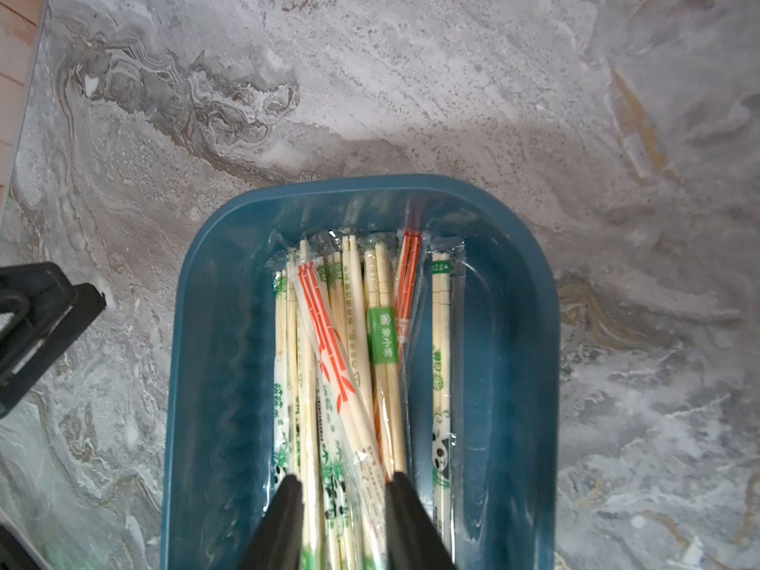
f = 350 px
In a straight line, how far is the shallow dark teal plastic tray @ 217,484 from the fingertips, in centimeters?
14.0 centimetres

